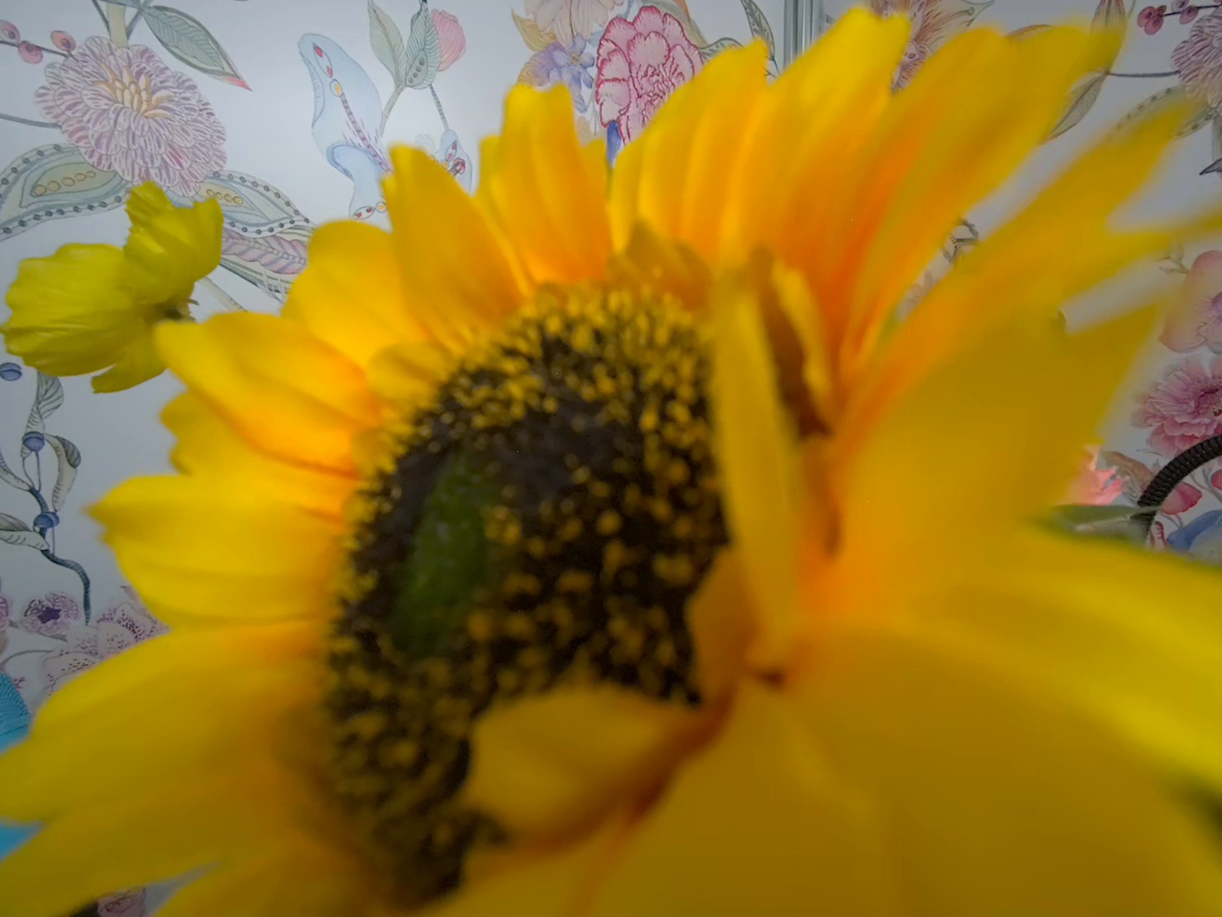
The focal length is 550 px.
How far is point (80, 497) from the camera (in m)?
0.43
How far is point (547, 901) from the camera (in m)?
0.06
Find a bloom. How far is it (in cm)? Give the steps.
Location: (135, 115)
Edges: (89, 161), (180, 74)
Size in the image = sqrt((180 - 89)^2 + (161 - 74)^2) = 126 px
Real size ≈ 9.1 cm
Distance = focal length * real size / size in the image = 550 * 9.1 / 126 = 39.7 cm
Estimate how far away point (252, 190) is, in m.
0.46
